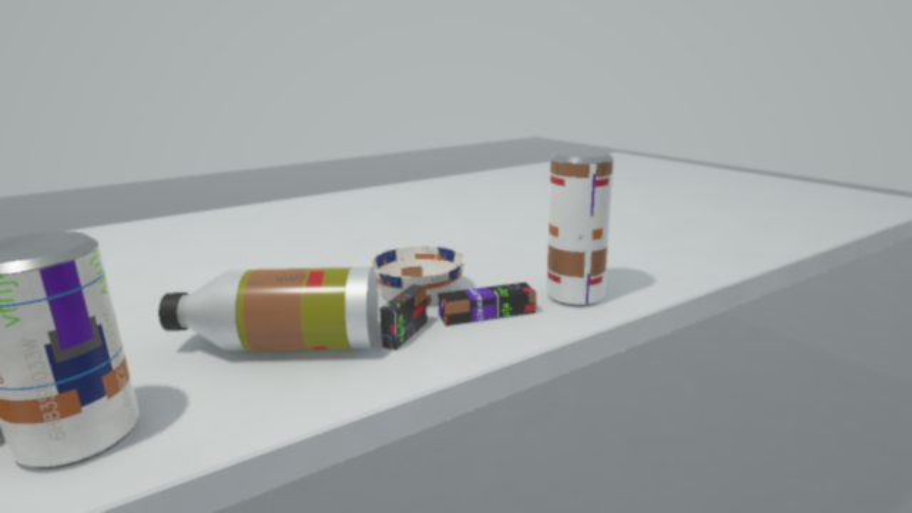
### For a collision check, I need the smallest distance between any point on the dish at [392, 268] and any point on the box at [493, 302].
~1.4cm

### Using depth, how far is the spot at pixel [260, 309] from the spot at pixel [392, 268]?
~18.1cm

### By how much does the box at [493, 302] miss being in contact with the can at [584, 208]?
~2.2cm

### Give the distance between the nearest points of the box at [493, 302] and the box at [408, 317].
~1.3cm

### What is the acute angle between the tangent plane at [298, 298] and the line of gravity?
~38°

